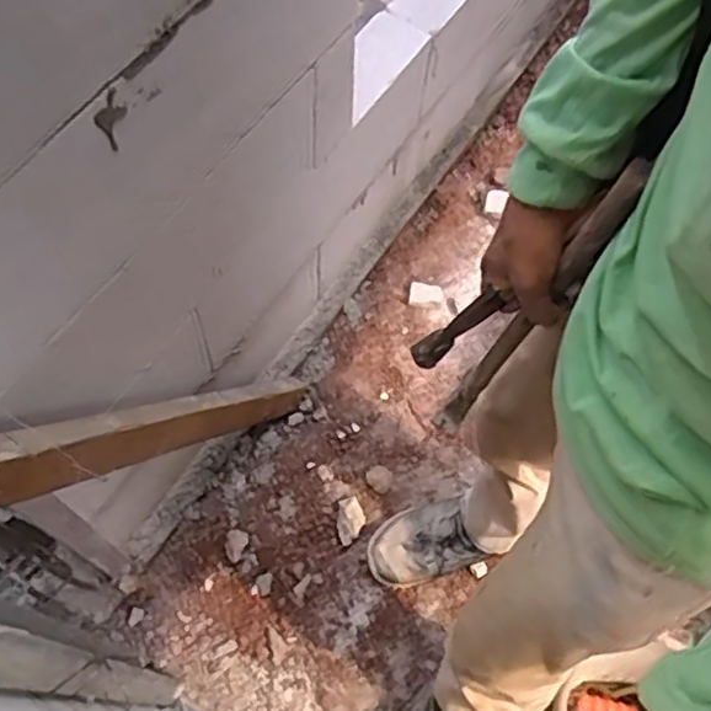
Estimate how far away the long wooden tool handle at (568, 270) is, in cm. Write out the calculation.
Edge pixels: (647, 160), (450, 430)
Physical size ≈ 28.0 cm
Apparent size = √((647 - 450)² + (430 - 160)²) = 334 px
Focal length ≈ 760 px
Distance from the camera = focal length × physical size / apparent size = 760 × 28.0 / 334 = 63.7 cm
